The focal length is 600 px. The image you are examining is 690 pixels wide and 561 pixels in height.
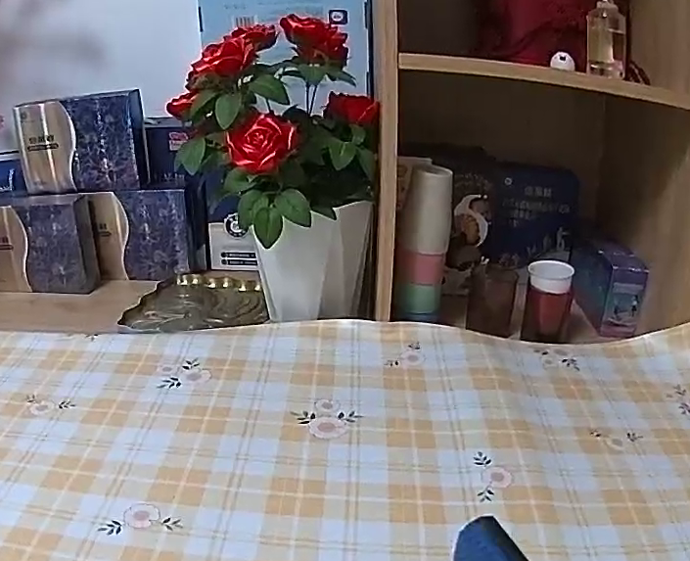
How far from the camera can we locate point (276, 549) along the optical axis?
0.44 metres

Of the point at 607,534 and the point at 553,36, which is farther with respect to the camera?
the point at 553,36

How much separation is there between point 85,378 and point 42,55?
0.71 metres

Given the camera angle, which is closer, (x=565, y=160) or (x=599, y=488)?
(x=599, y=488)

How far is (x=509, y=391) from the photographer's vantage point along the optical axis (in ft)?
2.20

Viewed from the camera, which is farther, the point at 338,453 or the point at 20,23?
the point at 20,23

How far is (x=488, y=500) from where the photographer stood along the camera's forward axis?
50.3 cm

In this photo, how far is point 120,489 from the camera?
48.6 cm

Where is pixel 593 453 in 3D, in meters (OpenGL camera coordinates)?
(0.266, -0.168, -0.574)

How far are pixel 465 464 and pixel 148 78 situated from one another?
0.86 metres

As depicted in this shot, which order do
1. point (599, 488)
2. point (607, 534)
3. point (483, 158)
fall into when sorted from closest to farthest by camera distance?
1. point (607, 534)
2. point (599, 488)
3. point (483, 158)

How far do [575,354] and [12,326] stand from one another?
0.83 m

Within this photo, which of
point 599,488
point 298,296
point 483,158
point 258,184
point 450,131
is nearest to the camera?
point 599,488

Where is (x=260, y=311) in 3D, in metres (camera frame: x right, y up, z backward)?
(-0.125, -0.046, -0.896)

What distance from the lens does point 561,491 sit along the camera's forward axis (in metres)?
0.52

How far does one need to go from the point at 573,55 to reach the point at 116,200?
29.69 inches

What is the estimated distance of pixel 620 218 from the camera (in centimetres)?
94.9

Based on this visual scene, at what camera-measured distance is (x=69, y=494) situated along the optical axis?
471mm

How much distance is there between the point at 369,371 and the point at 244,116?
1.075 feet

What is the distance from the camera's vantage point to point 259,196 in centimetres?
68.9

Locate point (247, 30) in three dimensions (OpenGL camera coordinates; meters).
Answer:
(-0.111, 0.321, -0.720)

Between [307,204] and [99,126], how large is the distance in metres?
0.43

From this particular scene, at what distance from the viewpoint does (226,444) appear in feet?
1.83
